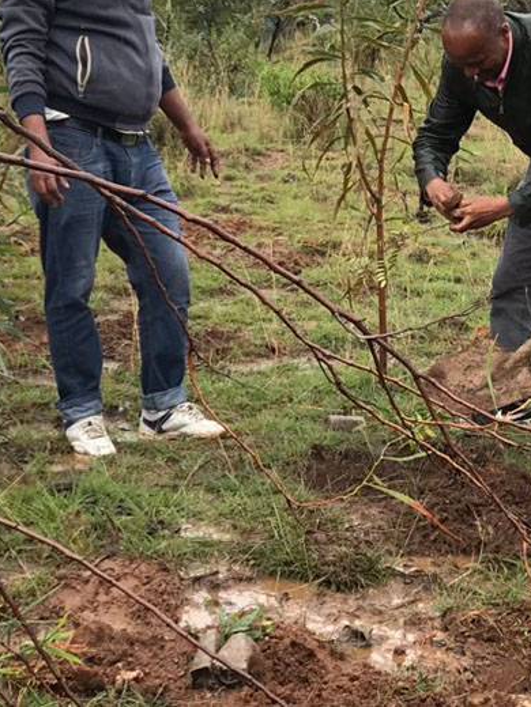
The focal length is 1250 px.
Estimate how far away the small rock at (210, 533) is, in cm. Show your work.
Edge pixels: (177, 530), (236, 535)
Actual size ≈ 16.9 cm
Size in the image = √((236 − 177)² + (535 − 530)²) = 59 px
Distance = focal length × actual size ÷ size in the image = 1250 × 16.9 ÷ 59 = 358.1 cm
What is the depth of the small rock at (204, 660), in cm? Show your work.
Edge pixels: (208, 628), (200, 686)
Actual size ≈ 13.2 cm
Size in the image = √((208 − 200)² + (686 − 628)²) = 59 px
Distance = focal length × actual size ÷ size in the image = 1250 × 13.2 ÷ 59 = 279.7 cm
